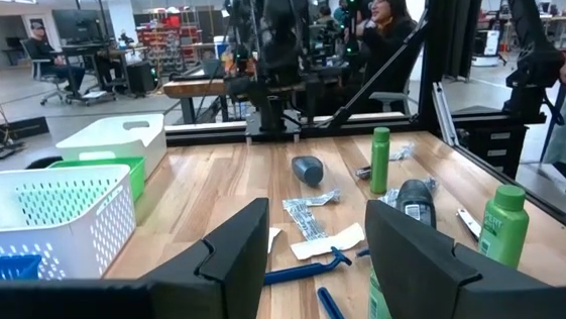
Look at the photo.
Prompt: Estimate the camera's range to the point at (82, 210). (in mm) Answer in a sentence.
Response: Measured from the camera, the point at (82, 210) is 440 millimetres away.

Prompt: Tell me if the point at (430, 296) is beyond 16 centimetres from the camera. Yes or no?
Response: no

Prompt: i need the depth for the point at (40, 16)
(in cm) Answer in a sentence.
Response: The range from the camera to the point at (40, 16) is 372.3 centimetres.

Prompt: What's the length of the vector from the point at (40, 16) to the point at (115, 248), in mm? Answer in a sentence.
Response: A string stretched from the point at (40, 16) to the point at (115, 248) would measure 4533 millimetres.

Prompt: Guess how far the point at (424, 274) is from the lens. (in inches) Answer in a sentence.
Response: The estimated depth of the point at (424, 274) from the camera is 2.7 inches.

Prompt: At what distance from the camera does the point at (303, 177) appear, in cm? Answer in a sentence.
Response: The camera sees the point at (303, 177) at a depth of 44.9 centimetres.

